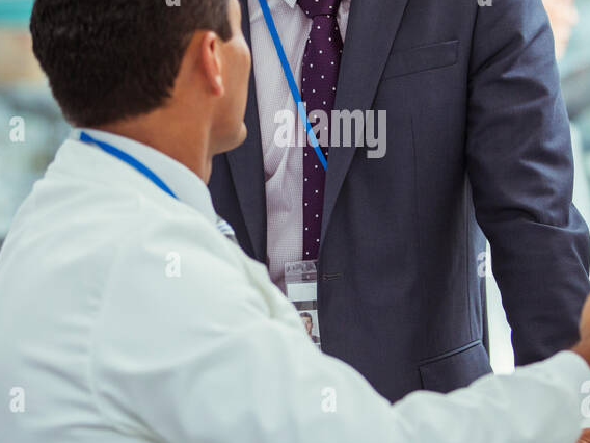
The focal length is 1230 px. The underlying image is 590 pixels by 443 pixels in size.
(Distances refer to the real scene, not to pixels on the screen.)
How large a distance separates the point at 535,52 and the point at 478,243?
286 mm

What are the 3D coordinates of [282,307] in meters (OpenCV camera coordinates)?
(-0.01, 0.07, 1.07)

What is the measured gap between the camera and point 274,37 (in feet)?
5.16

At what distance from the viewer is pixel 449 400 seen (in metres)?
0.99

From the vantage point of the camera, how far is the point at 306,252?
5.06 feet

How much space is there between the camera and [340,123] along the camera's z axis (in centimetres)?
152

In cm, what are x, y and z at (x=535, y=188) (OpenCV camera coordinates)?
(29, -4, 148)

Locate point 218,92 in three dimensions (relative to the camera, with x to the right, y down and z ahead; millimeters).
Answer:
(-71, -121, 1144)

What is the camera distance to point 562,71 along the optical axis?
12.0 ft

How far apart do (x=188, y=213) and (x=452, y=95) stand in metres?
0.58

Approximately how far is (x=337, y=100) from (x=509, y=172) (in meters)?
0.23

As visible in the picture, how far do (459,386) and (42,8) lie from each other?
0.73 metres

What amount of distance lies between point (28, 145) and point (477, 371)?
2513 millimetres

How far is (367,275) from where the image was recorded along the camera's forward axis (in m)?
1.52

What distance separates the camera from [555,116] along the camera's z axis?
60.2 inches

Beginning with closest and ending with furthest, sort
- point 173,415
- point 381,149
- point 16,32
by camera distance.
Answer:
point 173,415
point 381,149
point 16,32

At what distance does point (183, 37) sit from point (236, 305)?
0.92 ft

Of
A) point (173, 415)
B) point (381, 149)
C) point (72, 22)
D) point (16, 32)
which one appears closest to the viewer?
point (173, 415)

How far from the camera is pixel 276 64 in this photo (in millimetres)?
1592

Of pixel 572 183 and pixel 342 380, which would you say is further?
pixel 572 183

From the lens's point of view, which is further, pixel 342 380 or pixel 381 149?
pixel 381 149

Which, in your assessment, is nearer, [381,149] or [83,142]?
[83,142]

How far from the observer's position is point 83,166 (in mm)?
1084
